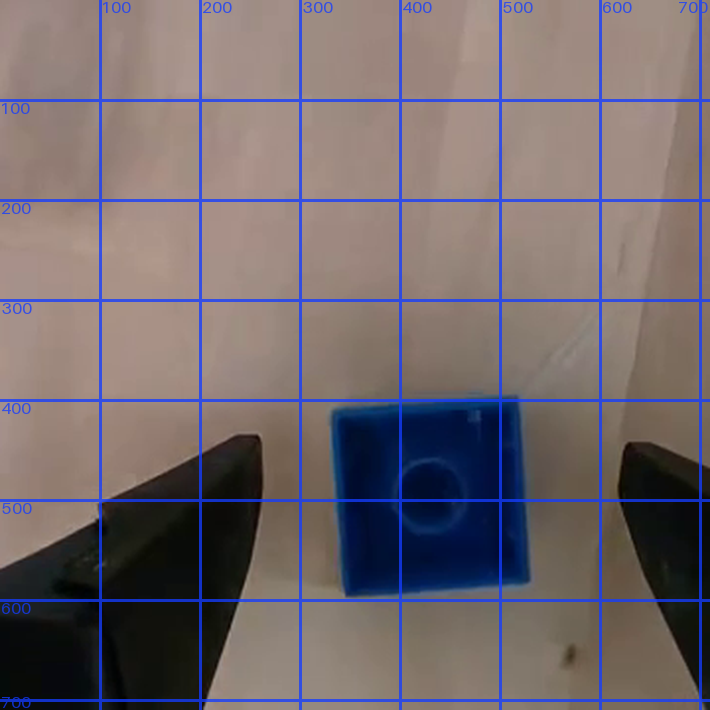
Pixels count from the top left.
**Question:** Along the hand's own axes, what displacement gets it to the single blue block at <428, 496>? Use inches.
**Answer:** left: 0.2 / down: 0.1 / back: 0.2

